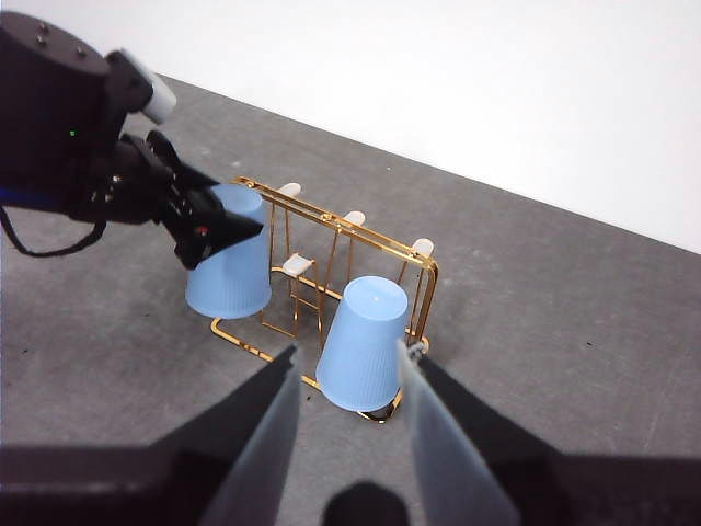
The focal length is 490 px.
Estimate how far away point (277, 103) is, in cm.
93.3
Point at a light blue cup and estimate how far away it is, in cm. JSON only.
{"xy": [356, 369], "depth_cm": 42.8}
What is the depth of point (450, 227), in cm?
73.5
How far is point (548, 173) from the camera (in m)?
0.784
